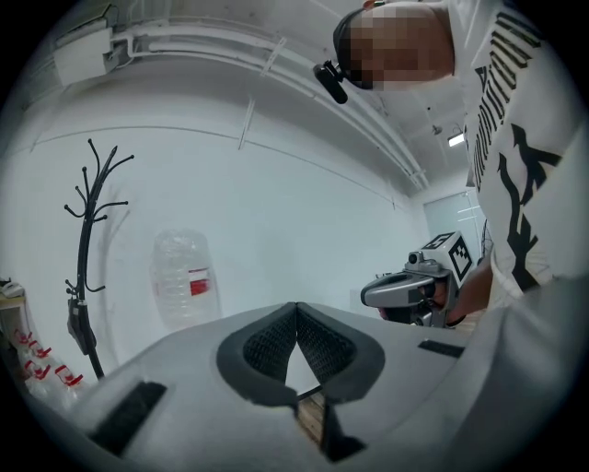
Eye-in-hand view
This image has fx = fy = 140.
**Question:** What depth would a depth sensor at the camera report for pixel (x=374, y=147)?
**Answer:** 201 centimetres

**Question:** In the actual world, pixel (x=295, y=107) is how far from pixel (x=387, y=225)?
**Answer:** 199 centimetres

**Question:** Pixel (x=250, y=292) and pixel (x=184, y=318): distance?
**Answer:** 42 centimetres

